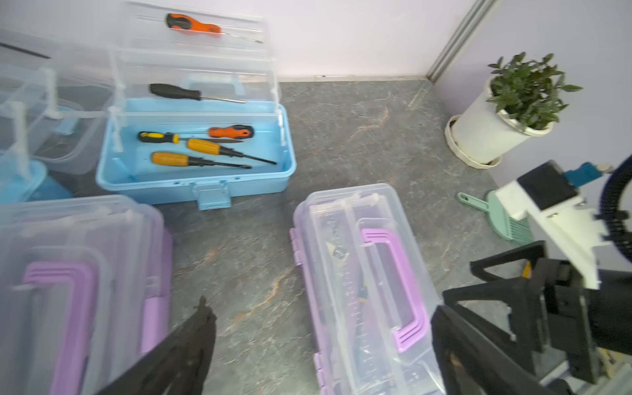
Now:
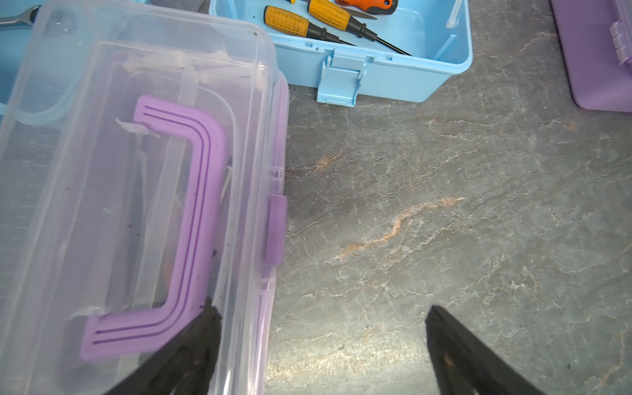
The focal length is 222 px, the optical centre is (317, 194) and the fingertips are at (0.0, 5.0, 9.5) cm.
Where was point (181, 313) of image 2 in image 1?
out of view
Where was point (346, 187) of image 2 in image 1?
[231, 268]
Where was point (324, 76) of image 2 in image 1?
[198, 195]
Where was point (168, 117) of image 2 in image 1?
[52, 272]
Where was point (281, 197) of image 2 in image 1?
[154, 299]
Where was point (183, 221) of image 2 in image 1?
[60, 343]
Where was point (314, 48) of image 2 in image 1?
[180, 184]
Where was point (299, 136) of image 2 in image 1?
[188, 239]
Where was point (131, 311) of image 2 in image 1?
out of view
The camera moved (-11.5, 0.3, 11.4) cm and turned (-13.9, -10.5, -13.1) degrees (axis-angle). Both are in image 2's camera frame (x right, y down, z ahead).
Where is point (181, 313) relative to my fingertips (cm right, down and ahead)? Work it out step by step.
In image 1: out of view, so can't triangulate
Estimated depth ≈ 11.3 cm
Right of the camera ≈ -7.0 cm
Down from the camera ≈ 5.7 cm
From the fingertips = (right, down, depth) - fingertips = (-7.0, 5.7, 11.3) - (0.0, 5.0, 9.5) = (-7.0, 0.7, 1.8) cm
Between the fingers? no
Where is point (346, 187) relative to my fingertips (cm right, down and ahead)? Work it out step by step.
In image 1: (231, 268)
Lens distortion: small
With the camera's turn undone = (231, 268) rotated by (13.9, 10.5, 13.1) degrees = (270, 195)
Parallax in x = 270 - 346 = -76 px
Pixels from centre = 270 - 317 = -47 px
Depth = (focal length * move right - pixels from centre * move ahead) / parallax = (222 * (-11.5) - (-47) * 11.4) / (-76) = (-2553 - (-535.8)) / (-76) = -2017.2 / (-76) = 26.5 cm
Right of the camera = (x - centre x) * depth / focal length = (346 - 317) * 26.5 / 222 = 3.5 cm
Down from the camera = (y - centre y) * depth / focal length = (187 - 194) * 26.5 / 222 = -0.8 cm
From the fingertips = (right, down, depth) - fingertips = (3.5, -0.8, 26.5) - (0.0, 5.0, 9.5) = (3.5, -5.8, 17.0) cm
Between the fingers? no
